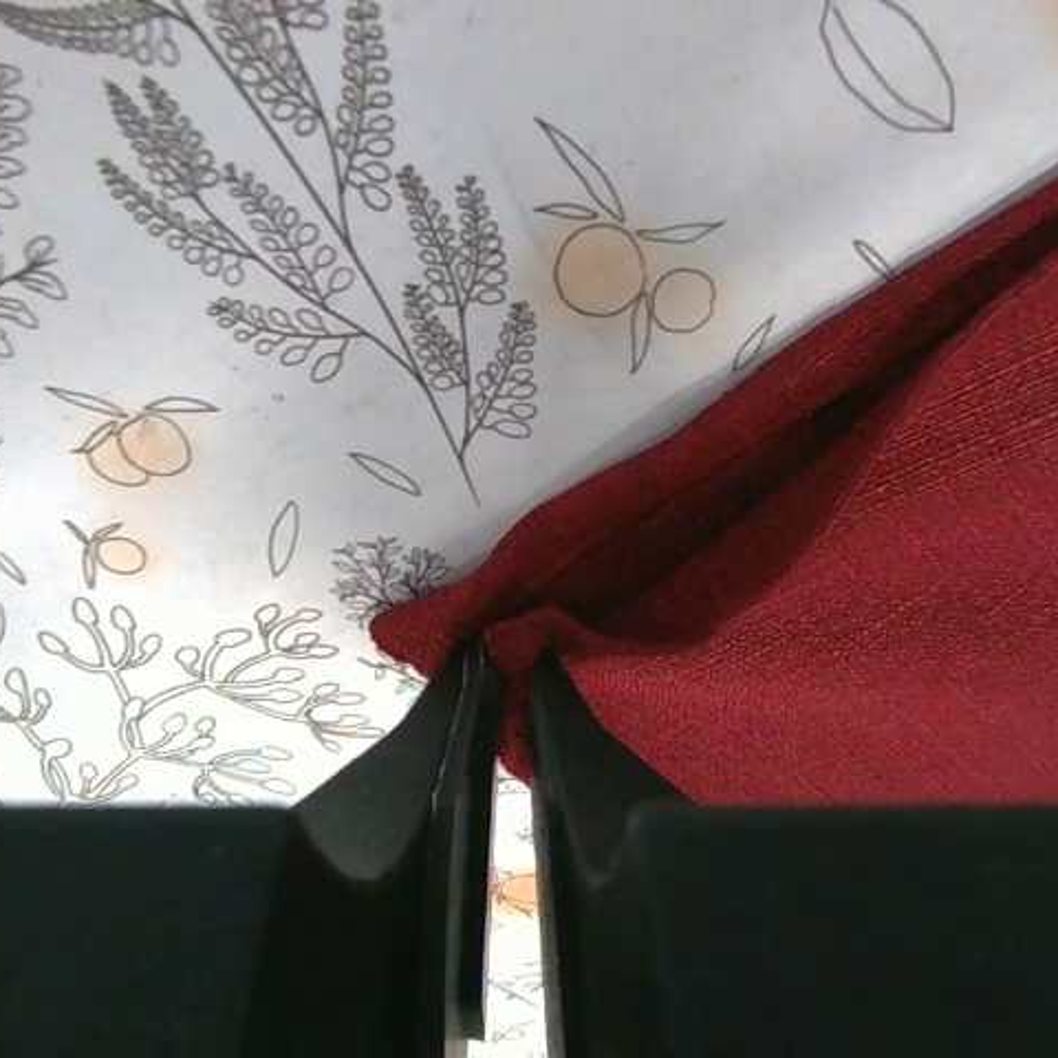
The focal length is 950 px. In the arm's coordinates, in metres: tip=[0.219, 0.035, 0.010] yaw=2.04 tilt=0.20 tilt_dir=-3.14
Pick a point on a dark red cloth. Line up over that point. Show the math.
Dark red cloth: pixel (1026, 560)
Going straight down, the gripper lands at: (506, 658)
Gap right in the picture ≈ 0.077 m
Gap up in the picture ≈ 0.019 m
Picture right, in the arm's axes = (cos(yaw), sin(yaw)) = (cos(2.04), sin(2.04)) = (-0.452, 0.892)
Picture up, in the arm's axes = (-sin(yaw), cos(yaw)) = (-0.892, -0.452)
Move = gap right · picture right + gap up · picture up = 0.077 · (-0.452, 0.892) + 0.019 · (-0.892, -0.452) = (-0.052, 0.060) m
New position = tip + move = (0.219, 0.035) + (-0.052, 0.060) = (0.167, 0.095) m
Distance to move = √((-0.052)² + 0.060²) = 0.079 m
Already lined up (within 0.02 m)? 0.079 ≥ 0.02, so no
